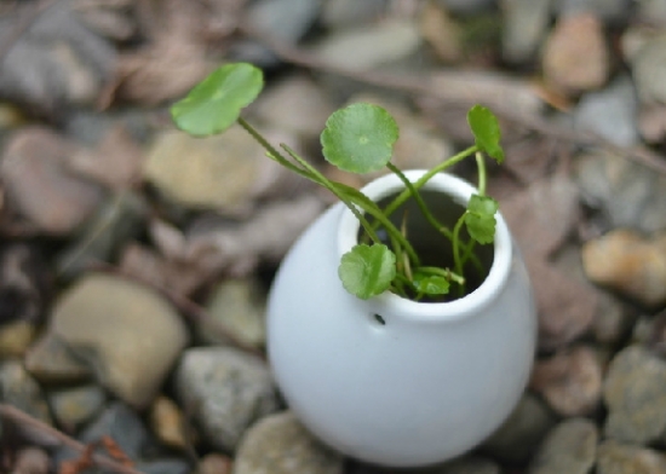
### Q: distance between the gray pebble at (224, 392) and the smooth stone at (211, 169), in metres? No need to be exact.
Approx. 0.09 m.

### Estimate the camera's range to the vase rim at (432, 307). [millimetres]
Approx. 341 mm.

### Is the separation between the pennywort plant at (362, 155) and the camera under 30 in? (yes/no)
Yes.

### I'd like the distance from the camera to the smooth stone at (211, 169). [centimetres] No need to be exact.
Approx. 48 cm.

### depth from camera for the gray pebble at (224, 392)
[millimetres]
Approx. 423 mm.

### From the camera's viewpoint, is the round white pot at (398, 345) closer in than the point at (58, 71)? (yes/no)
Yes.

